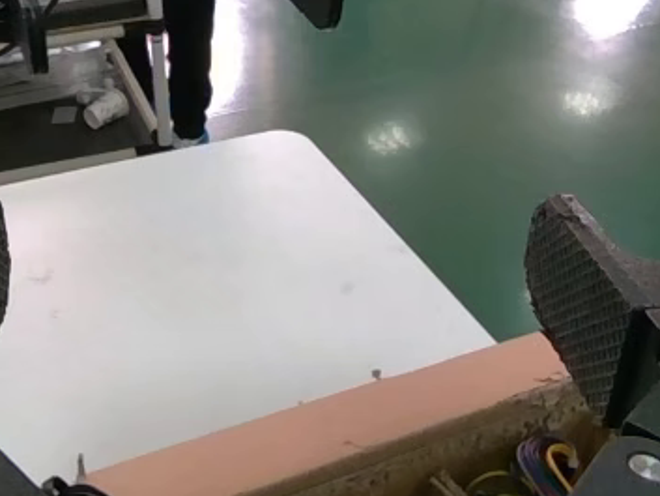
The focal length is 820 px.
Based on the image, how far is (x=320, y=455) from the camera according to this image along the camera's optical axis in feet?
1.410

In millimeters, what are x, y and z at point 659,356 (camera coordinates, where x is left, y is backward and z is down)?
(-42, -115, 14)

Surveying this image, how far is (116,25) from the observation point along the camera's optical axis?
126.5cm

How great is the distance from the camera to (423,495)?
454 millimetres

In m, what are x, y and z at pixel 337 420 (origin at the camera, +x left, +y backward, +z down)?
(-0.002, -0.454, 0.092)

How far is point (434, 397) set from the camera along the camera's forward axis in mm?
471

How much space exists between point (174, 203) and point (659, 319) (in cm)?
90.1

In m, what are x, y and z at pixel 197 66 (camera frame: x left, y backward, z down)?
(0.232, -1.387, -0.316)

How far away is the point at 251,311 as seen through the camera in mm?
842

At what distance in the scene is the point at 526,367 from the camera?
494 millimetres

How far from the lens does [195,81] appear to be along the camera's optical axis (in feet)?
4.626

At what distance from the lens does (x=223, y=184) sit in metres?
1.017

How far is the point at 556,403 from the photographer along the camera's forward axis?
1.562 feet
